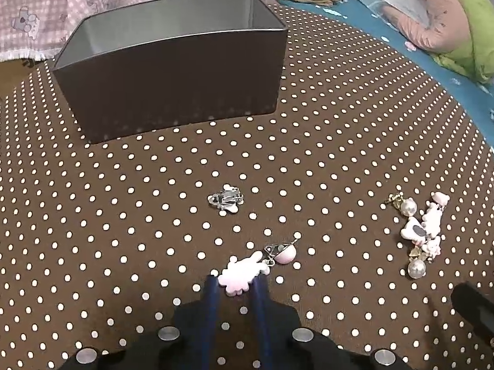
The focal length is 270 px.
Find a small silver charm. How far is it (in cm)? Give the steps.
Pixel: (225, 198)
Opposite edges: (217, 210), (238, 188)
Apparent span = √((238 - 217)² + (210 - 188)²) = 30 px
Physical span ≈ 1.8 cm
Distance from the camera = focal length × physical span / apparent span = 270 × 1.8 / 30 = 16.2 cm
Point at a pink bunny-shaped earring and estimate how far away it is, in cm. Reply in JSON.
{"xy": [240, 271], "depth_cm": 13.5}
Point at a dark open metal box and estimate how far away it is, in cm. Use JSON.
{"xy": [171, 70], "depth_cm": 14.2}
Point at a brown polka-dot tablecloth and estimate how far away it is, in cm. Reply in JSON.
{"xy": [105, 228], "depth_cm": 14.8}
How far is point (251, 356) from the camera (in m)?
0.12
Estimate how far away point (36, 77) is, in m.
0.23
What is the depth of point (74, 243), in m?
0.14
